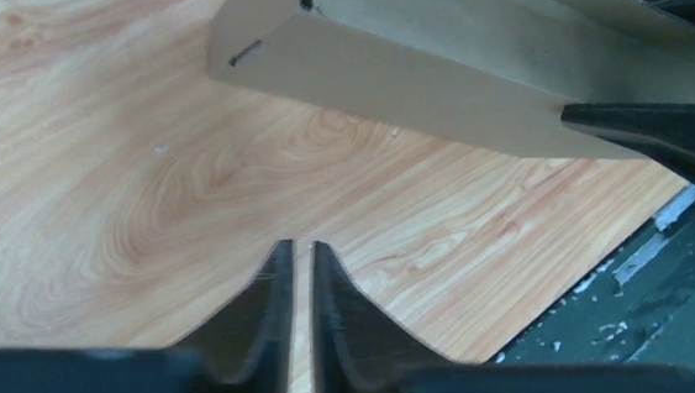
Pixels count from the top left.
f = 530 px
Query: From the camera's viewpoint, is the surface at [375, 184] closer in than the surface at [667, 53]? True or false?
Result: false
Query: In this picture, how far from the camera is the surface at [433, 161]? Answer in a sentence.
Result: The distance between the camera and the surface at [433, 161] comes out to 31.3 centimeters.
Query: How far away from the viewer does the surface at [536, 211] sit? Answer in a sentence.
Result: From the lens, the surface at [536, 211] is about 34.4 centimeters away.
